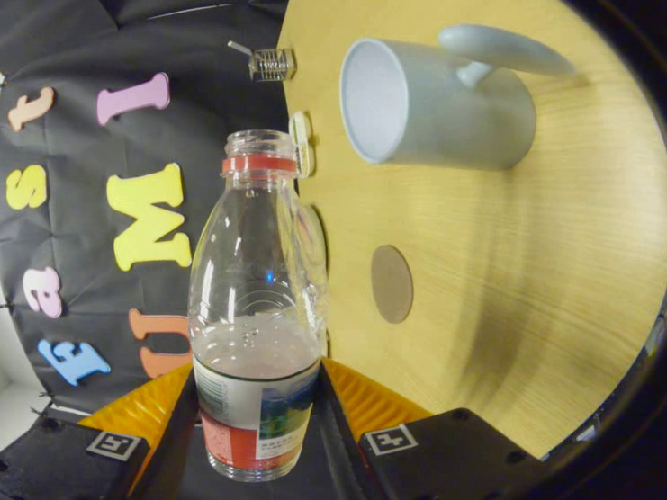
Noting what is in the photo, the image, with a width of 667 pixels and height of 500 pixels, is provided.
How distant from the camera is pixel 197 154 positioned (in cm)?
79.6

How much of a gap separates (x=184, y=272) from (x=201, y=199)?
0.920ft

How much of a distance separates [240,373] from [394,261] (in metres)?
0.275

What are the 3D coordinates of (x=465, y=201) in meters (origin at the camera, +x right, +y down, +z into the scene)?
(0.112, -0.043, 0.225)

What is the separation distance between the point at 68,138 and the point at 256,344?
1.152m

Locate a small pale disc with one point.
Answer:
[301, 143]

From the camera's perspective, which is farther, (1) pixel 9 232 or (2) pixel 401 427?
(1) pixel 9 232

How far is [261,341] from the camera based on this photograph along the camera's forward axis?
0.101 meters

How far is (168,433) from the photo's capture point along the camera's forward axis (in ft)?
0.234

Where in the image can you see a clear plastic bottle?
[258,299]

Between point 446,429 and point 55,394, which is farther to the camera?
point 55,394

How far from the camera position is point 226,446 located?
4.06 inches

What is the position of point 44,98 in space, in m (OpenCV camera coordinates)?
(-1.051, -0.717, 0.562)

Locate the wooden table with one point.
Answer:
(533, 290)

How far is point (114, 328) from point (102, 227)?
0.444 meters

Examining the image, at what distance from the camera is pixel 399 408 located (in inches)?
3.83

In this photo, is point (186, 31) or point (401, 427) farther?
point (186, 31)

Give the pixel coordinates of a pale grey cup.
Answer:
(433, 107)

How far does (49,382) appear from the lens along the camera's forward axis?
78.4 centimetres

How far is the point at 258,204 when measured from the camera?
0.105 meters

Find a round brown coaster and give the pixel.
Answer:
(392,284)

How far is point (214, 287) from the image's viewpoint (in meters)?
0.100
